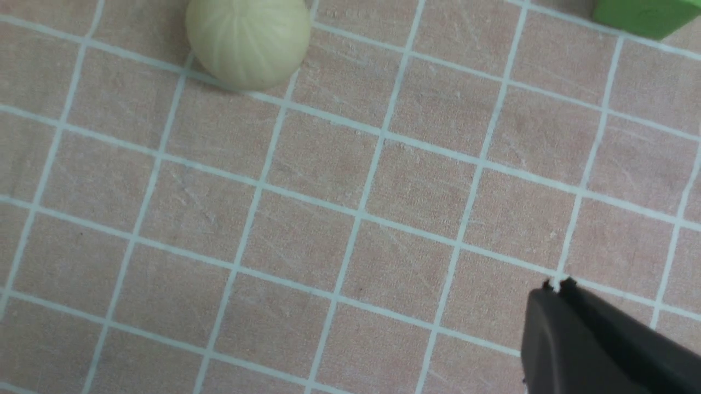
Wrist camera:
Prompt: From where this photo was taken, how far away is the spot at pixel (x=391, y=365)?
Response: 23.0 centimetres

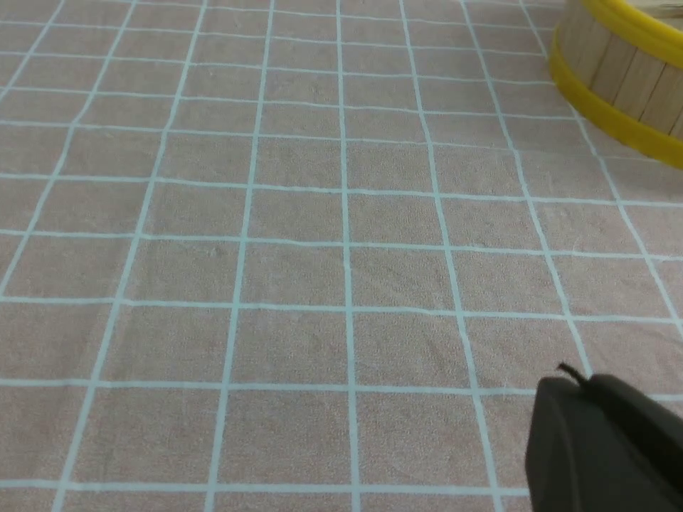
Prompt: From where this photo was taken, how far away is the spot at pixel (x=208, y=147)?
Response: 34.4 centimetres

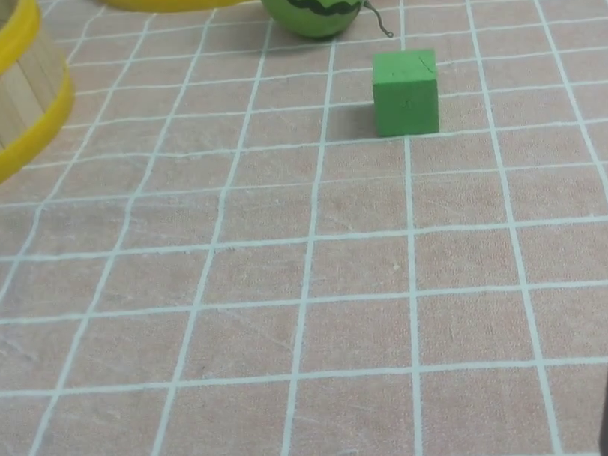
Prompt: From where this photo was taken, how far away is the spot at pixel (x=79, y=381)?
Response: 29.3 centimetres

